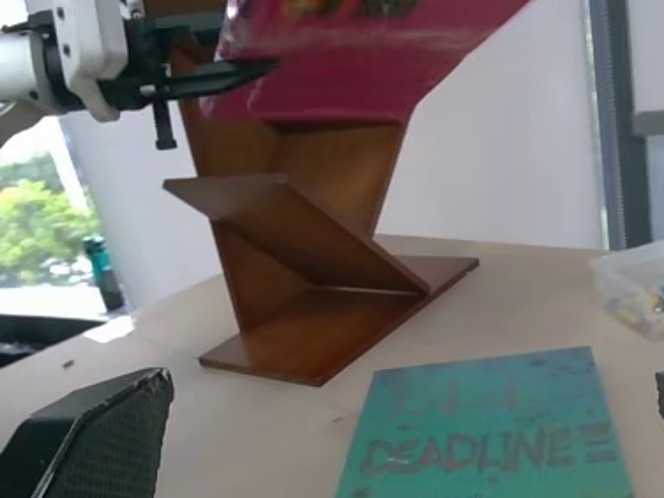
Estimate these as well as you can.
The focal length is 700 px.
What is the depth value of the pink book at pixel (389, 11) (inches)? Roughly is fine. Format: JSON
Answer:
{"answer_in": 16}
I'd like to know how much farther the surface at (78, 350) is than the surface at (55, 430) from where the camera is. In inches, please. Roughly is fine. Format: JSON
Answer:
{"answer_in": 28}
Which of the surface at (285, 55) and the surface at (166, 359) is at the front, depth-wise? Format: JSON
Answer:
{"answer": "surface at (285, 55)"}
i need the depth for the surface at (161, 59)
In inches, please. Roughly is fine. Format: JSON
Answer:
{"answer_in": 17}
